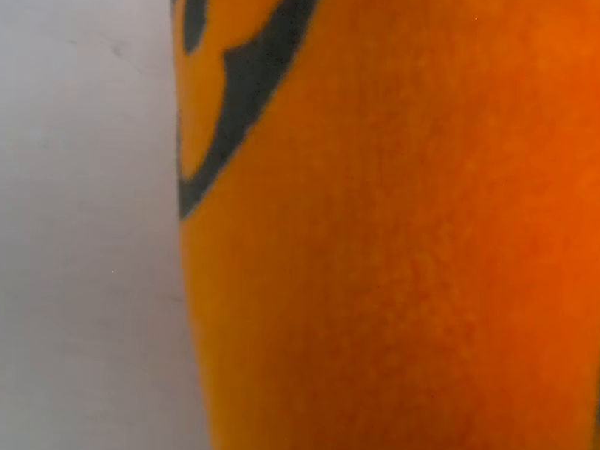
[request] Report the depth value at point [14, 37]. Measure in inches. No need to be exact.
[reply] 5 inches
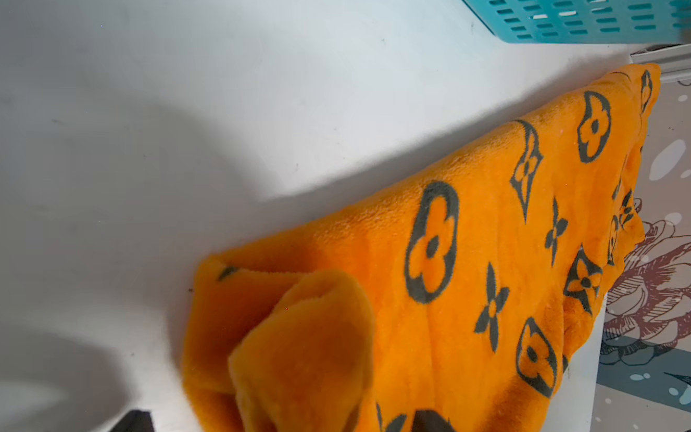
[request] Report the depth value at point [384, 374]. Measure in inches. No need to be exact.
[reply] 6 inches
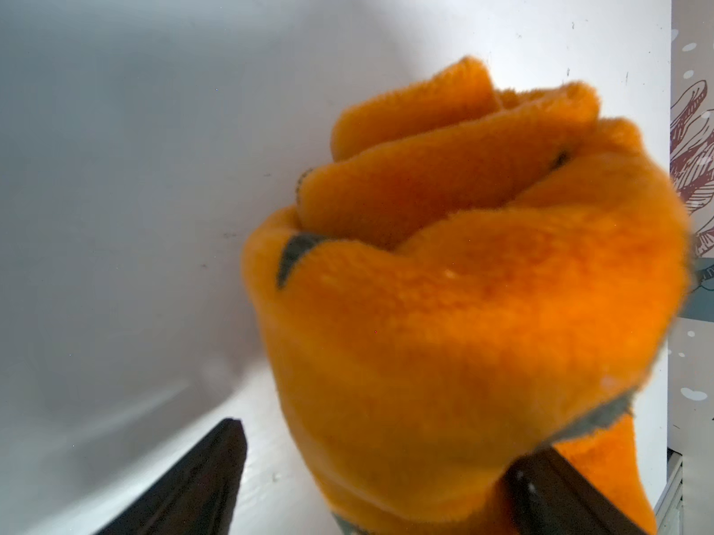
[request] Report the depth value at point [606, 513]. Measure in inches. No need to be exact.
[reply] 2 inches
